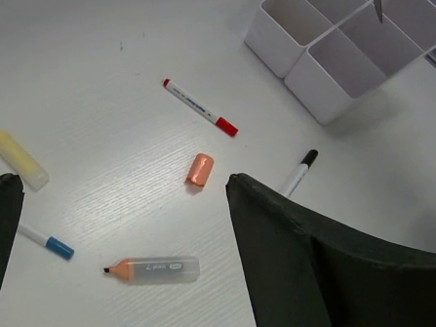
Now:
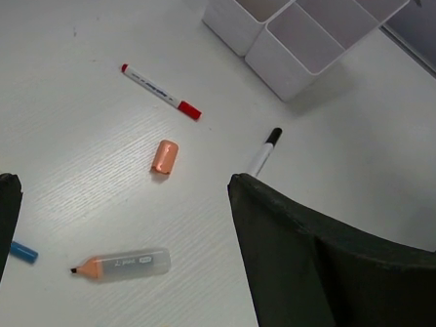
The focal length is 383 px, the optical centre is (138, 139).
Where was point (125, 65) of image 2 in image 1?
[167, 80]
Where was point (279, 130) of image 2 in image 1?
[315, 152]
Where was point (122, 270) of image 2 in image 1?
[152, 274]
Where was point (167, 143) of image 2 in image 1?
[203, 157]
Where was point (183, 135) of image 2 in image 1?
[219, 150]
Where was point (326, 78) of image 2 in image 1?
[366, 104]
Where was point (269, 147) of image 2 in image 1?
[304, 168]
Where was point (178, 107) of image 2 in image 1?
[216, 123]
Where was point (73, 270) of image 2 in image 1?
[106, 270]
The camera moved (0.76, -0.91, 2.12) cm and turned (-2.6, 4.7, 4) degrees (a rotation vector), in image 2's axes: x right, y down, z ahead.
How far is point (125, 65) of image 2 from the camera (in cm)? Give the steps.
Same point in image 1: (167, 80)
Lens distortion: small
With the camera's turn undone = (167, 80) rotated by (2.6, -4.7, -4) degrees = (131, 61)
Parallax in x = 131 - 125 = 6 px, too small to triangulate
Estimated depth: about 51.2 cm
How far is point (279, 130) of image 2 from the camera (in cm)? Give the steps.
Same point in image 1: (315, 152)
Lens distortion: small
With the camera's turn undone = (315, 152) rotated by (2.6, -4.7, -4) degrees = (278, 124)
Parallax in y = 124 - 130 = -6 px, too small to triangulate
Estimated depth: about 50.0 cm
